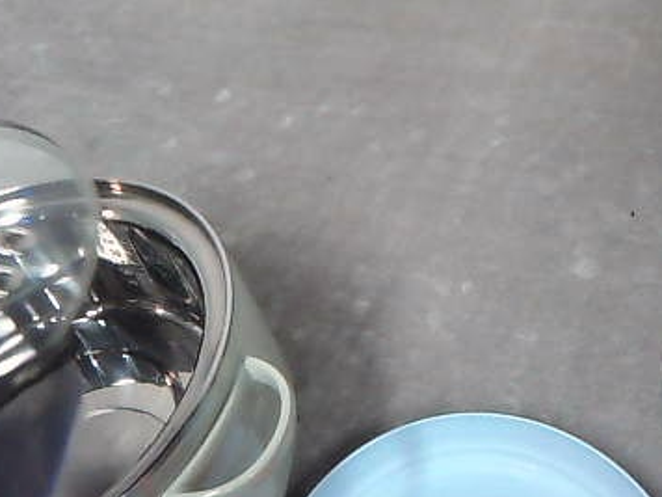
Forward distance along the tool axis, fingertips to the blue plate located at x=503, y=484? 23.8 centimetres
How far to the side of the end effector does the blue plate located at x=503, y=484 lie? right: 6.7 centimetres
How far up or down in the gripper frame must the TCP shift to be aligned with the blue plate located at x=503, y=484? down: 22.1 centimetres
